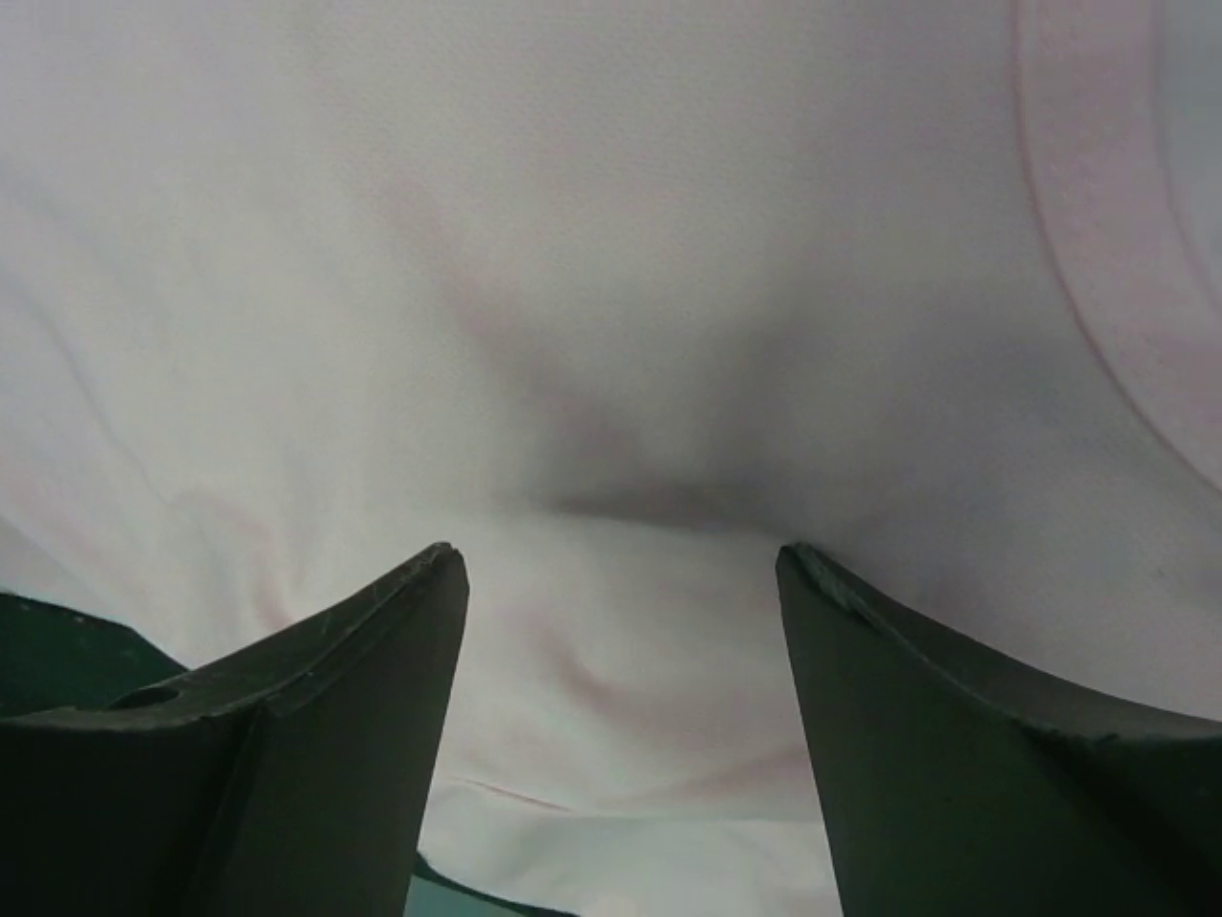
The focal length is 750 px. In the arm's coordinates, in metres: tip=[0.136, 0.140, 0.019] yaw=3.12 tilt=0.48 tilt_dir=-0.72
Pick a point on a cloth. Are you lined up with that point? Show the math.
Cloth: pixel (617, 297)
Spot straight below the gripper: (641, 525)
Offset right in the picture ≈ -0.004 m
Offset up in the picture ≈ 0.050 m
Picture right, in the arm's axes = (cos(yaw), sin(yaw)) = (cos(3.12), sin(3.12)) = (-1.000, 0.022)
Picture up, in the arm's axes = (-sin(yaw), cos(yaw)) = (-0.022, -1.000)
Move = offset right * picture right + offset up * picture up = -0.004 * (-1.000, 0.022) + 0.050 * (-0.022, -1.000) = (0.003, -0.050) m
Goal = tip + move = (0.136, 0.140) + (0.003, -0.050) = (0.139, 0.090) m
Distance to move = sqrt(0.003^2 + (-0.050)^2) = 0.050 m
Lined up (within 0.02 m)? 0.050 >= 0.02, so no
